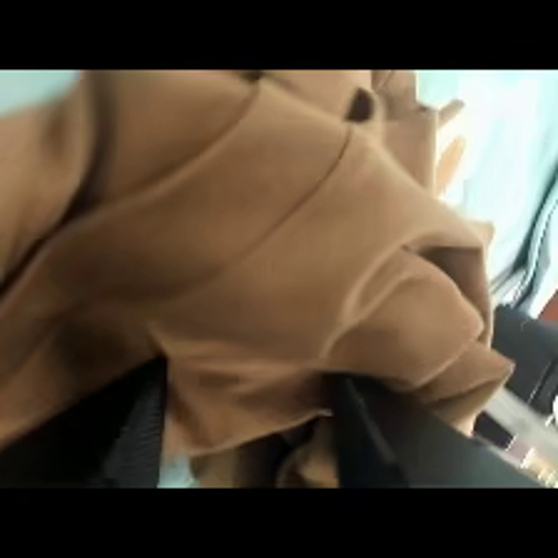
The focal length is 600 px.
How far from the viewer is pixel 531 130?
470mm

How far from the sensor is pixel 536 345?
21.91 inches

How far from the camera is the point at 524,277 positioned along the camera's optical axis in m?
0.729

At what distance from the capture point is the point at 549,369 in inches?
20.98

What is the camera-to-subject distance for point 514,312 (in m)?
0.618

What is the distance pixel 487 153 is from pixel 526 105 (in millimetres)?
55

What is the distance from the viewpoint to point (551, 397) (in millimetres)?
519

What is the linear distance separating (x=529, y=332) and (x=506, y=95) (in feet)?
0.884

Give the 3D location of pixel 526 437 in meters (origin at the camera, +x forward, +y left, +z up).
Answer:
(0.491, -0.219, -0.122)

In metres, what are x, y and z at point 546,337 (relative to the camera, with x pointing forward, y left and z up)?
(0.558, -0.267, -0.046)

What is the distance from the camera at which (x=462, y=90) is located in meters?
0.330

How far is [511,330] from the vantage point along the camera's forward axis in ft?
1.935

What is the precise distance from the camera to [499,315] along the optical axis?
0.619 metres

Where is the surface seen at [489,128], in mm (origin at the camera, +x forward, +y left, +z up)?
(393, -151, 106)
